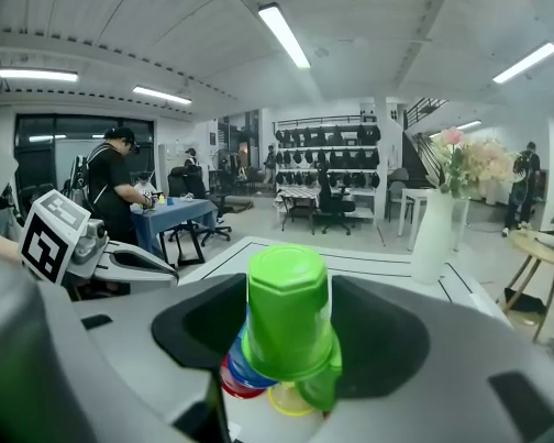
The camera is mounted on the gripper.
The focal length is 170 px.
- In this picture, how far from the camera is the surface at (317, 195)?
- ~2.43 m
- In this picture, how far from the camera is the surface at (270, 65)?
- ~2.13 m
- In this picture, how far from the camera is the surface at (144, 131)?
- ~3.54 m
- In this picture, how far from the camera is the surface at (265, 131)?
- ~4.36 m
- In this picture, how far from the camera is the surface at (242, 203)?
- ~4.51 m
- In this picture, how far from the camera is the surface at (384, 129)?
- ~2.54 m
